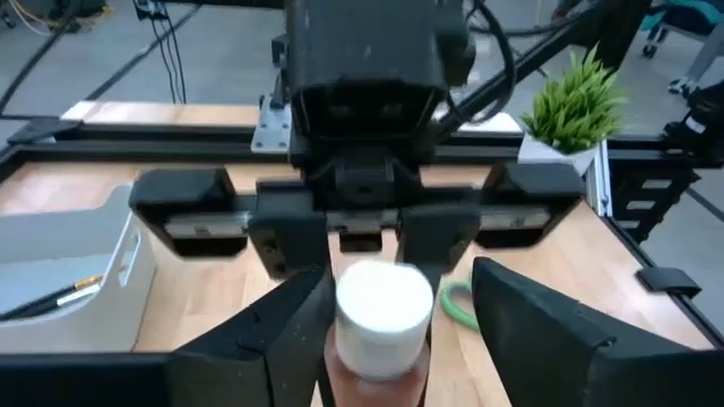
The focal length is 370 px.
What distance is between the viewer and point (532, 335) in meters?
0.07

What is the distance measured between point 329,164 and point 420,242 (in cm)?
4.7

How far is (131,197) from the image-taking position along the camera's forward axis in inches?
5.22

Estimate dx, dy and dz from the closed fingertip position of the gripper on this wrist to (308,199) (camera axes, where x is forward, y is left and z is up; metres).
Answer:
(0.032, 0.032, 0.022)

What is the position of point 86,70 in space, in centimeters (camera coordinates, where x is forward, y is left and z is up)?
(281.2, 216.0, 106.4)

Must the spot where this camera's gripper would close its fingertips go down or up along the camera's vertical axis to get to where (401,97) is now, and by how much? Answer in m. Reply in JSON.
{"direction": "up", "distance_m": 0.055}

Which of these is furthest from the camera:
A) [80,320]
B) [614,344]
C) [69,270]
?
[69,270]

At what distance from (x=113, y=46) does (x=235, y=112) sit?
3.59 m

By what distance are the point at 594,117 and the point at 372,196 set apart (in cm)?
39.9

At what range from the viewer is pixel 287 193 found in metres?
0.14

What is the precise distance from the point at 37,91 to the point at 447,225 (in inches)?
132.78

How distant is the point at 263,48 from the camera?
3274mm

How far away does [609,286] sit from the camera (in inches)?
14.68

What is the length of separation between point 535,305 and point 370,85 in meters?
0.08

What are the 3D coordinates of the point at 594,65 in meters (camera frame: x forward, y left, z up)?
(0.426, -0.269, 0.168)

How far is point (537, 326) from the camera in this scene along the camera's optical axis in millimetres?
72

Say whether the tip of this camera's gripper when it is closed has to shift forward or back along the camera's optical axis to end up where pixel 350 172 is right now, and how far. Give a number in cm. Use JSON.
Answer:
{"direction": "forward", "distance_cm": 3.1}

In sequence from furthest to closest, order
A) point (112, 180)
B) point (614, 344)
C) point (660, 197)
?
point (660, 197) > point (112, 180) > point (614, 344)

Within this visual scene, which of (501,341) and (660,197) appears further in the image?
(660,197)

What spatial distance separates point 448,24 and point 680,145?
2.225 feet

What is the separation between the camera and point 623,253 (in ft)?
1.36

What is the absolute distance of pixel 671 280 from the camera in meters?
0.37

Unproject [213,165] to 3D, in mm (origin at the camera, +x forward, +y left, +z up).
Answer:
(490, 204, 57)

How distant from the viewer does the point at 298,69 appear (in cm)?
11.2

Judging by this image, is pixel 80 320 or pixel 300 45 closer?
pixel 300 45

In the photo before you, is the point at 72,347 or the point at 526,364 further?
the point at 72,347

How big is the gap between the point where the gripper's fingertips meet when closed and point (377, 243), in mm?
55
